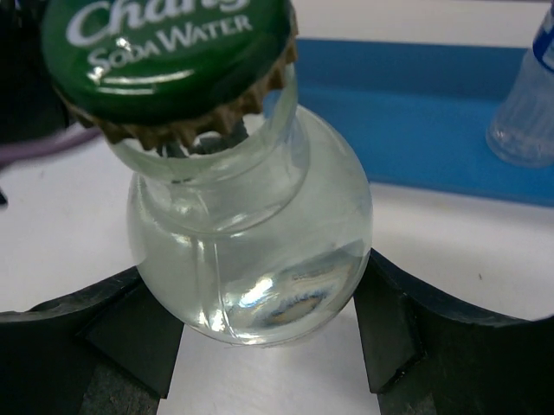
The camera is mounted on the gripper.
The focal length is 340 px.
(1) does the camera sit more than 20 centimeters from the spot at column 427, row 175
Answer yes or no.
Solution: Yes
(2) does the camera sit more than 14 centimeters from the spot at column 456, row 167
Answer yes or no.
Solution: Yes
(3) does the camera sit more than 20 centimeters from the spot at column 309, row 224
Answer yes or no.
Solution: No
